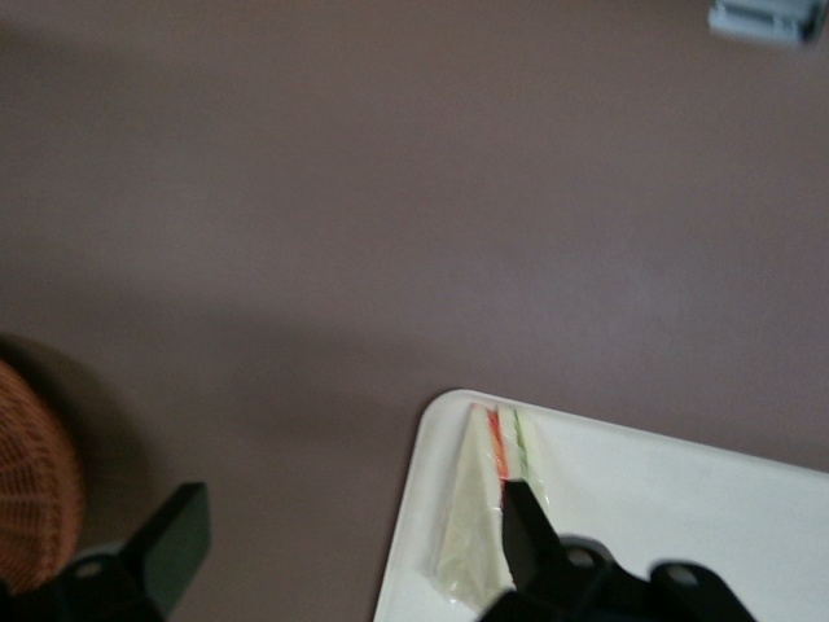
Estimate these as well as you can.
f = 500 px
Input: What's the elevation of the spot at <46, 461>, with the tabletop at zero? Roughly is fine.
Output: 5 centimetres
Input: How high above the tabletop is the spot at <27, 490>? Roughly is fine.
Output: 3 centimetres
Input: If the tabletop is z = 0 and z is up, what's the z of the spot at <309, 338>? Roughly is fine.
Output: 0 centimetres
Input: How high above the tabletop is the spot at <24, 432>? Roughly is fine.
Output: 4 centimetres
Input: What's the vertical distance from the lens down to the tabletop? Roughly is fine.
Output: 40 centimetres
